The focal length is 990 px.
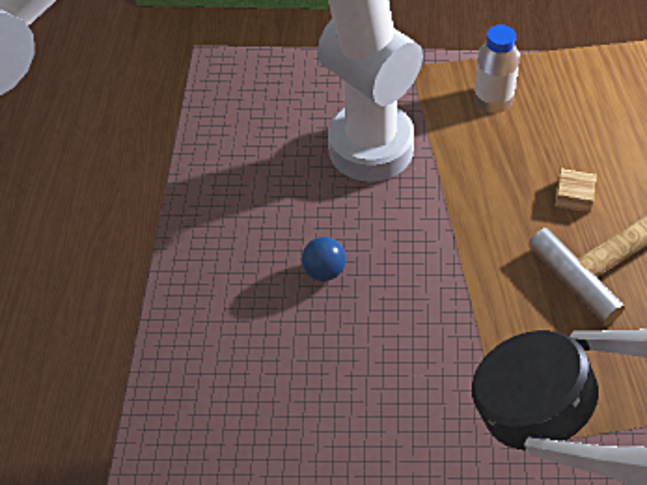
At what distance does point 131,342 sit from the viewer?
1.798m

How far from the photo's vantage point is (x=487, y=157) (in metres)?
1.056

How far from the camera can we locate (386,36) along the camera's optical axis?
0.907 metres

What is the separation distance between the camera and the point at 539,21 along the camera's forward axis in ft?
7.382

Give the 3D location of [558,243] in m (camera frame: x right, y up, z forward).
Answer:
(0.229, -0.001, 0.954)

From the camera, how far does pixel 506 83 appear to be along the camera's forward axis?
1057 mm

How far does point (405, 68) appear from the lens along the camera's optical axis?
0.941 metres

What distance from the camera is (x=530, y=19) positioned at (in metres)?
2.255

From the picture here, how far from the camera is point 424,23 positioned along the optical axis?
2261 mm

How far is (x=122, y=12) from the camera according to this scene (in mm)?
2320
